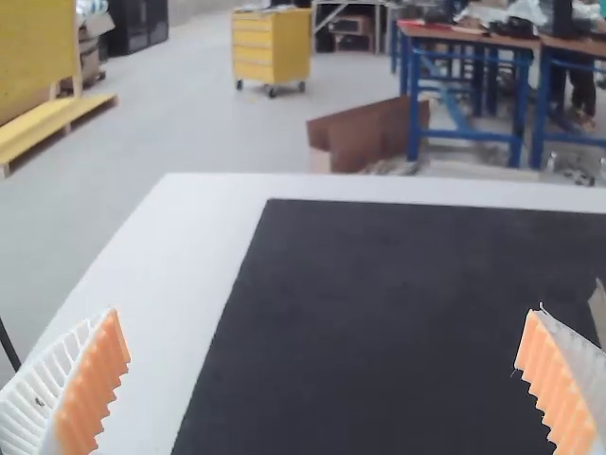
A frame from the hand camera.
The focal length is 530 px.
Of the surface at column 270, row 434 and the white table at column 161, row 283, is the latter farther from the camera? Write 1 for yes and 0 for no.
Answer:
1
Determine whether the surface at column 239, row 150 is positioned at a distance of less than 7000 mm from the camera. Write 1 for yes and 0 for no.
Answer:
1
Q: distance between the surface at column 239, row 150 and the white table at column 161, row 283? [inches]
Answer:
Approx. 109.0 in.
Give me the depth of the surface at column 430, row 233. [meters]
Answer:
Approx. 0.858 m.
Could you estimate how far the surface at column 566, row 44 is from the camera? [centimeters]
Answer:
Approx. 257.8 cm.
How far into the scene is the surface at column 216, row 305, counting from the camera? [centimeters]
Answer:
Approx. 68.6 cm.
